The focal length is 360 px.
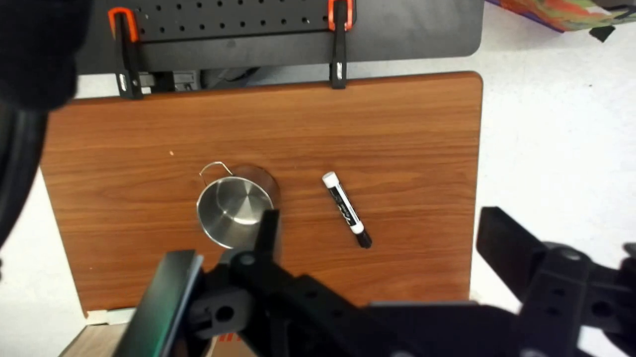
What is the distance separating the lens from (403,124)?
476 millimetres

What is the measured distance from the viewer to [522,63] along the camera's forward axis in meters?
1.204

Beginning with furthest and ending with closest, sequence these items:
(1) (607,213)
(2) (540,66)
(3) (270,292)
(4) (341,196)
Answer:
(1) (607,213) > (2) (540,66) > (4) (341,196) > (3) (270,292)

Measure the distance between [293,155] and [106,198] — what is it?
0.916ft

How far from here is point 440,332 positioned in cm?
8.9

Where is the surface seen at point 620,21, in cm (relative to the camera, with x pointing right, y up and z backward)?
(73.7, 39.0, -89.4)

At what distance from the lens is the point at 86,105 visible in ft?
1.605

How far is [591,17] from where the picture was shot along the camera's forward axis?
0.878 metres

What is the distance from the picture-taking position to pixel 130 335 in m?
0.084

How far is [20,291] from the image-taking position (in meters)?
1.566

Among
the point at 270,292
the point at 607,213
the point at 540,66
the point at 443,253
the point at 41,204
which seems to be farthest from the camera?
the point at 41,204

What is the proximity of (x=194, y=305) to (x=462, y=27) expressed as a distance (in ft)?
1.539

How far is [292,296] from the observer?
9.2 cm

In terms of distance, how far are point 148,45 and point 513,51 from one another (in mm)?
1145

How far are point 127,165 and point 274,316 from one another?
1.601ft

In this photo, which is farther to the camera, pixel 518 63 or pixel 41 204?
pixel 41 204

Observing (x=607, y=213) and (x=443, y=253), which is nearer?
(x=443, y=253)

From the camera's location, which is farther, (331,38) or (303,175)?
(303,175)

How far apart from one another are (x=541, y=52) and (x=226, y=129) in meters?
1.155

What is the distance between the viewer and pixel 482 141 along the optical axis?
4.230 ft

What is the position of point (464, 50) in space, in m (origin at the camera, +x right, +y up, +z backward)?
(0.183, 0.164, -0.461)

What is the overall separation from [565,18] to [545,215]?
0.716 metres

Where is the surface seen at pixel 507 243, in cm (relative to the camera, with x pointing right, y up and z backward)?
(7.3, -2.5, -14.1)
